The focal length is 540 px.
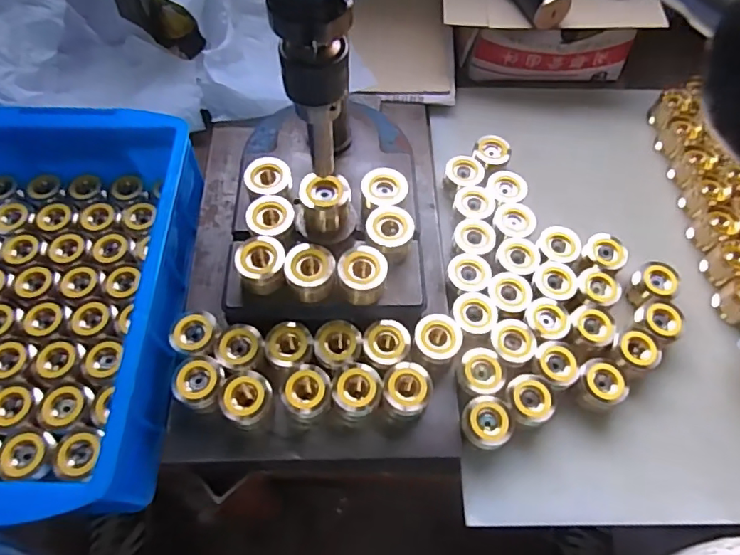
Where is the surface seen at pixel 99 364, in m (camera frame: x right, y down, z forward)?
(-0.234, 0.074, 0.469)

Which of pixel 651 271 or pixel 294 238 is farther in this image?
pixel 651 271

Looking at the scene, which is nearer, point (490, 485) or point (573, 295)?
point (490, 485)

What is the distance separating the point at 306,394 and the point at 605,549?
0.532 metres

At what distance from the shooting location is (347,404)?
1.429 feet

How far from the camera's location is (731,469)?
48.8 cm

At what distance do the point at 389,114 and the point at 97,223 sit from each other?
33.8 centimetres

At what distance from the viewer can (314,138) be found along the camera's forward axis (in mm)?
366

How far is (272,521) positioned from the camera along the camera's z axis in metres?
0.817

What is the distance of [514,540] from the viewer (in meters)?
0.825

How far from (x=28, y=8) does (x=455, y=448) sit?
0.636 m

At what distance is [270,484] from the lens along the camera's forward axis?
2.743 feet

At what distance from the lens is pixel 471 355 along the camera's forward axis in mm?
479

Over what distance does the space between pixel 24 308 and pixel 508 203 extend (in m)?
0.473

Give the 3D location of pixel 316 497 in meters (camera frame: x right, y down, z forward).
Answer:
(-0.081, 0.331, 0.835)

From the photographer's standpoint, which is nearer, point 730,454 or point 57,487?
point 57,487

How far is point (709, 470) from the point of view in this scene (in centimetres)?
48.6

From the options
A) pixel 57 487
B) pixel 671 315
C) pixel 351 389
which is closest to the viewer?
pixel 57 487

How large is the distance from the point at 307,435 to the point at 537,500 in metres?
0.201

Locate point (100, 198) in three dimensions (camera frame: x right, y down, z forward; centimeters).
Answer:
(-27.9, -8.4, 55.0)

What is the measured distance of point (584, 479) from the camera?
1.556ft

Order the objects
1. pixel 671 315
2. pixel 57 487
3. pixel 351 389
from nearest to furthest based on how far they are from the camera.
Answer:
pixel 57 487
pixel 351 389
pixel 671 315

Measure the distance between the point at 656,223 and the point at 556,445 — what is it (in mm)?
281
